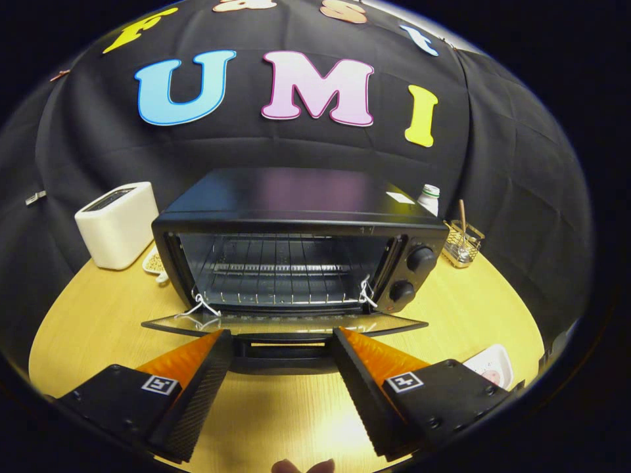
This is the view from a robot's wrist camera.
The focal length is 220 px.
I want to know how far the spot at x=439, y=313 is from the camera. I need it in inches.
13.4 in.
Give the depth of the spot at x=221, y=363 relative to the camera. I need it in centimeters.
Close to 9.8 cm.
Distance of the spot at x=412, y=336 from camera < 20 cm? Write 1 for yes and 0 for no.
0
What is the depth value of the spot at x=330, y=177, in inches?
13.0 in.
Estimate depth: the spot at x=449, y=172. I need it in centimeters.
Estimated at 76.4 cm.
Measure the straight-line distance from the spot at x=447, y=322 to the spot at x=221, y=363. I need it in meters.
Best guess: 0.390 m.
